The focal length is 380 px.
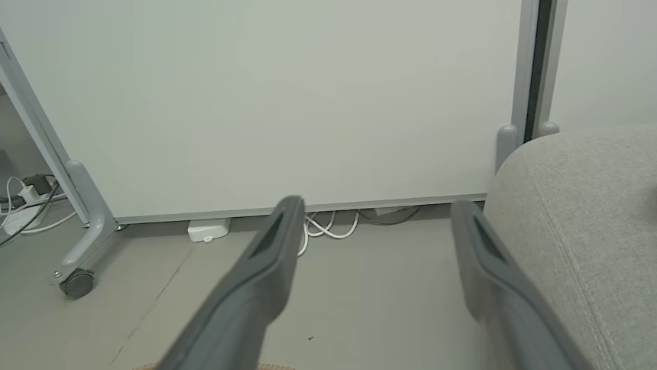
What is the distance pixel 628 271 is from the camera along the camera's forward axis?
0.777 ft

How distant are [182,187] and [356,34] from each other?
52.8cm

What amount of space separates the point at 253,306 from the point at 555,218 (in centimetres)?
33.1

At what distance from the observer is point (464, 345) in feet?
1.927

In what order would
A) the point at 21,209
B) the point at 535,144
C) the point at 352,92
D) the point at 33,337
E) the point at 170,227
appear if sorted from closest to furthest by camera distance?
1. the point at 535,144
2. the point at 352,92
3. the point at 33,337
4. the point at 170,227
5. the point at 21,209

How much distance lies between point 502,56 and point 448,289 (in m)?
0.446

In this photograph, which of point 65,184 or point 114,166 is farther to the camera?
point 65,184

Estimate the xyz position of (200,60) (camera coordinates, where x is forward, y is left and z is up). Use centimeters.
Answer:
(73.0, 23.6, 23.1)

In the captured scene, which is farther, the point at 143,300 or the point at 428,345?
the point at 143,300

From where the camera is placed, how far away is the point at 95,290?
2.886ft

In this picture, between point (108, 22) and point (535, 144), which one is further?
point (108, 22)

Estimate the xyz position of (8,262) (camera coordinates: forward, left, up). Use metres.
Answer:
(1.045, 0.824, -0.201)

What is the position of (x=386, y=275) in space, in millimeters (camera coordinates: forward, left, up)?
(754, -117, -185)

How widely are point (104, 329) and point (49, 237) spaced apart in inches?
19.56

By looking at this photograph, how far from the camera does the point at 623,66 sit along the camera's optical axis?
605mm

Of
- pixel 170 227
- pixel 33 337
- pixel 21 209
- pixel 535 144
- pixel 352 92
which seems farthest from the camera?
pixel 21 209

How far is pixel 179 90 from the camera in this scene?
2.527ft

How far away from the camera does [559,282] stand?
0.274m

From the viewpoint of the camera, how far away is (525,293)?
0.227 ft

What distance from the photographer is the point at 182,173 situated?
881 mm

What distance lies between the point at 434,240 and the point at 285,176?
36.2cm

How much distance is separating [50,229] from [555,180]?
130.3 centimetres

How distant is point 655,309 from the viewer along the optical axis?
208 mm
